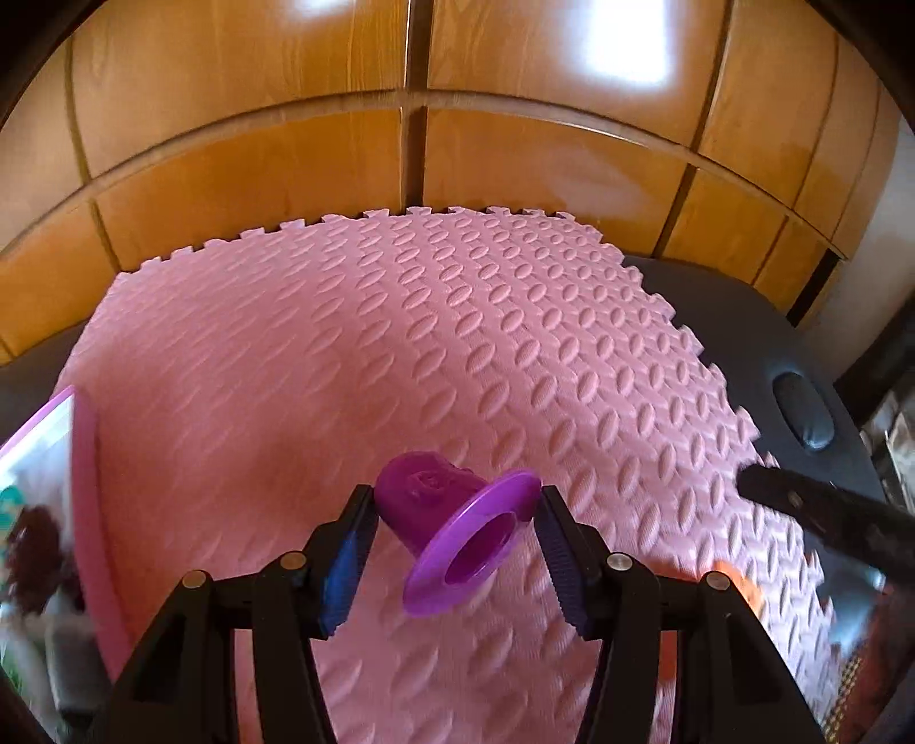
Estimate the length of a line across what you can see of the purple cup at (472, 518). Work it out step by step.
Real size ≈ 4.5 cm
Edges: (399, 539), (537, 501)
Size in pixels = sqrt((537 - 399)^2 + (539 - 501)^2) = 143 px
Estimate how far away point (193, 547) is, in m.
0.12
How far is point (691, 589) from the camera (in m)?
0.06
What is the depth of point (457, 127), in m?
0.28
